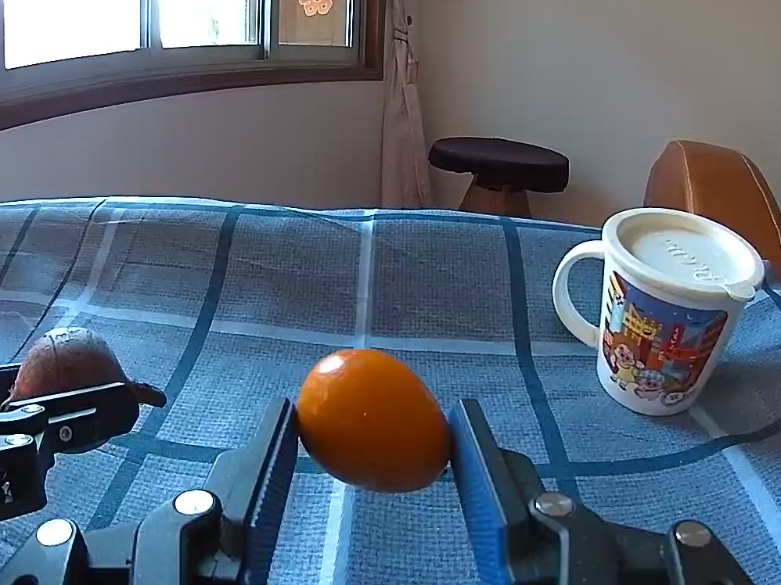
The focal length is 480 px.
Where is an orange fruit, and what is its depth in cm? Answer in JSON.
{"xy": [374, 427], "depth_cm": 10.7}
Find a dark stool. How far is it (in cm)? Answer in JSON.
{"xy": [505, 170], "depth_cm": 183.4}
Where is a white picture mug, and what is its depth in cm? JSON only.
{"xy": [678, 275], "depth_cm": 21.0}
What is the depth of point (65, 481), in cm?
18.4
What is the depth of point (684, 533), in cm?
6.3
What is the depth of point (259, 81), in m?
1.622
